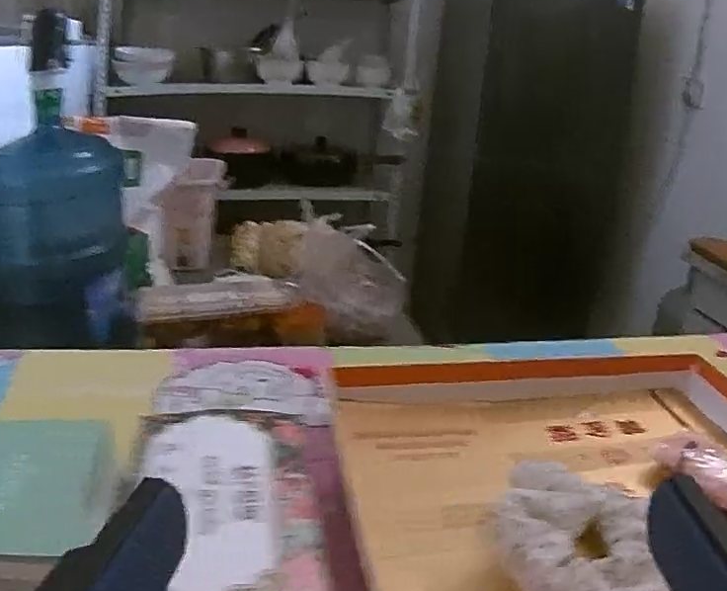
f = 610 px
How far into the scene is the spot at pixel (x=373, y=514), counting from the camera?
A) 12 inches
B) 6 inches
A) 12 inches
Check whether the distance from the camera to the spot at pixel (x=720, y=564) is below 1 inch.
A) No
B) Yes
A) No
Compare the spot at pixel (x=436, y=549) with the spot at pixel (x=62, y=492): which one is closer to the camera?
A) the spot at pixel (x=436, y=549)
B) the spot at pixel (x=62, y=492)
B) the spot at pixel (x=62, y=492)
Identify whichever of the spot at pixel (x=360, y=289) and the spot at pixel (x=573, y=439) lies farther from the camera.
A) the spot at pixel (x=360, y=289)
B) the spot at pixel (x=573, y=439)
A) the spot at pixel (x=360, y=289)
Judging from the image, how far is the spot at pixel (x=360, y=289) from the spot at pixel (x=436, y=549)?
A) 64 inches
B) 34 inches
B) 34 inches
